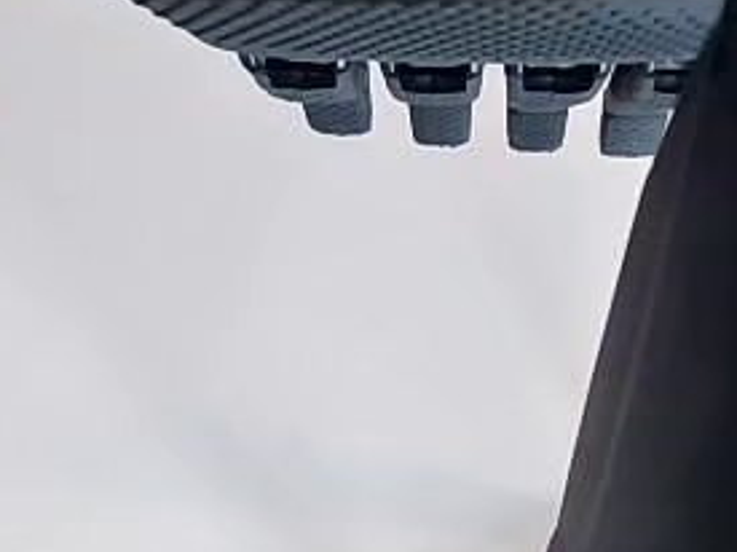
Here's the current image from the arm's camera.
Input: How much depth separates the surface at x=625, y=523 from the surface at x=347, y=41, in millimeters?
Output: 30 mm.
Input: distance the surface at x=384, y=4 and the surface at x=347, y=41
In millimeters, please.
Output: 25 mm.
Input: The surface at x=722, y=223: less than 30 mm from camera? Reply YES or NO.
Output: NO.
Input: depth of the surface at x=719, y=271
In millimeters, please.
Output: 52 mm.
